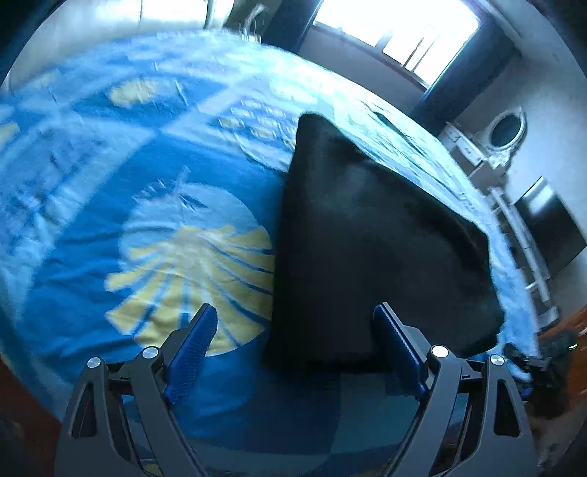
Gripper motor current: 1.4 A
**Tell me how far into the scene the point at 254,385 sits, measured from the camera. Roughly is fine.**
4 inches

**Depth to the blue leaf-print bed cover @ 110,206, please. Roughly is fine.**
5 inches

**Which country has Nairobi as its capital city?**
Nairobi is the capital city of Kenya.

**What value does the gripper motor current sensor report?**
The gripper motor current sensor reports 1.4 A.

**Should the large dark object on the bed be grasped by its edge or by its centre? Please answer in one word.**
Edge

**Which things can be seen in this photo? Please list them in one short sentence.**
The photo shows a dark cushion-like object, a patterned blue bed cover, a bright window with dark curtains, and part of a gripper.

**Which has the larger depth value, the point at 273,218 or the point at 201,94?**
the point at 201,94

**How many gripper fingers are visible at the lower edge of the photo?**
Two fingers.

